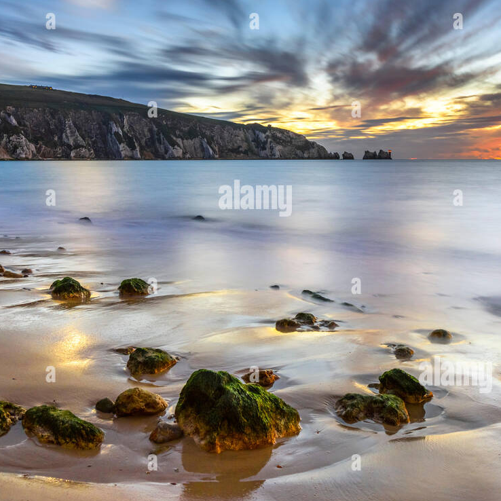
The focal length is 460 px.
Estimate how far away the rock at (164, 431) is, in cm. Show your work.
Edges: (149, 433), (184, 433)
True size ~ 28.1 cm
Size in the image = 184 - 149 = 35 px
Depth = focal length * true size / size in the image = 460 * 28.1 / 35 = 369.3 cm
